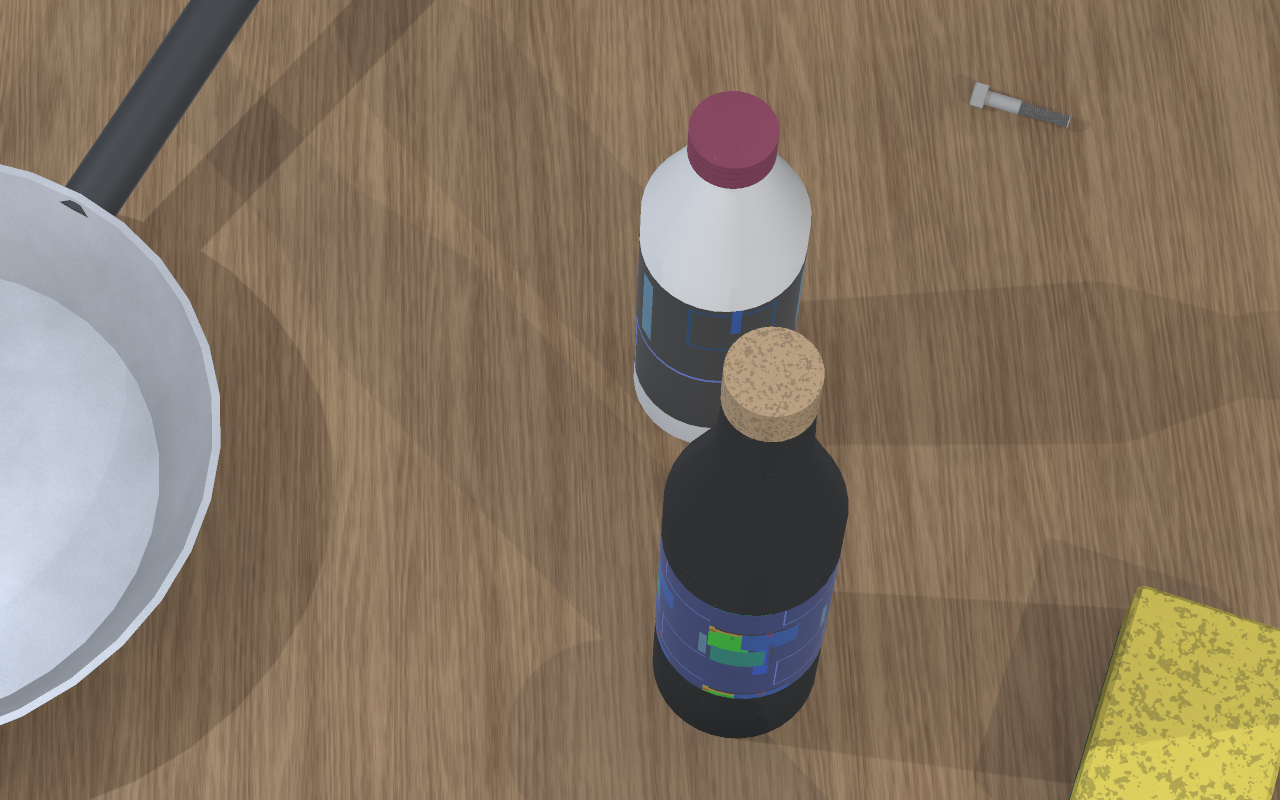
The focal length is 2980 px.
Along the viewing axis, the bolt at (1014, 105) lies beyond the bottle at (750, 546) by 25.1 centimetres.
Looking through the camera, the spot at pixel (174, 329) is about 110.3 centimetres away.
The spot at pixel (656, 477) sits 112.0 centimetres from the camera.
